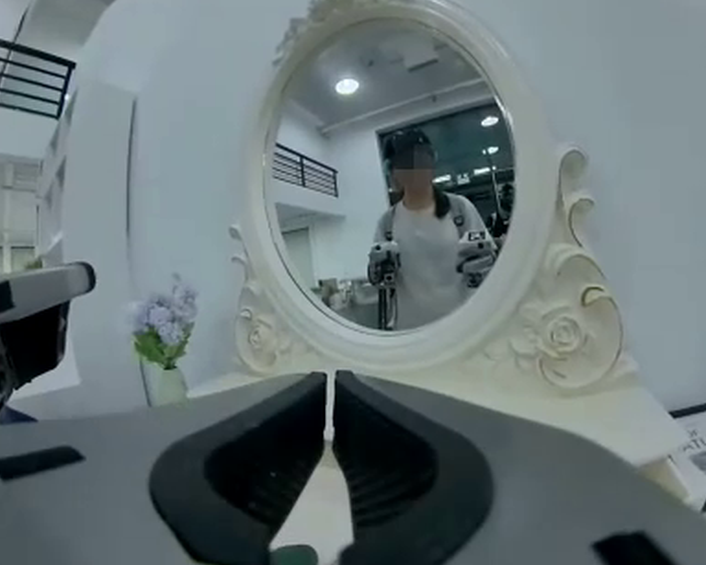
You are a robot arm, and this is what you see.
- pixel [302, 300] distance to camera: 498 mm
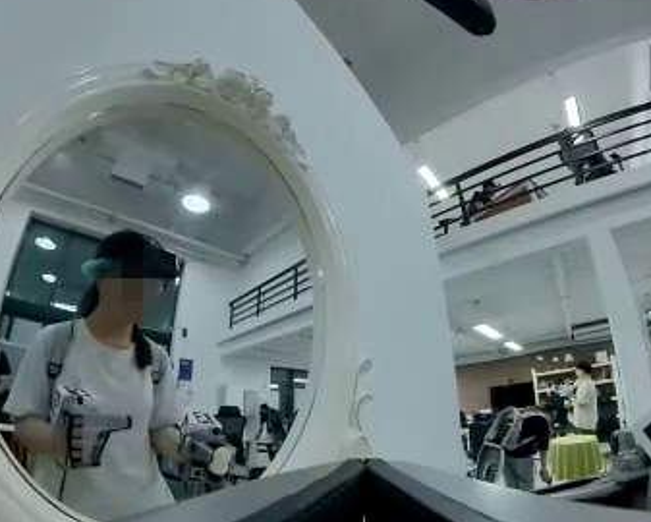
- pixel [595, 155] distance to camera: 2289 mm
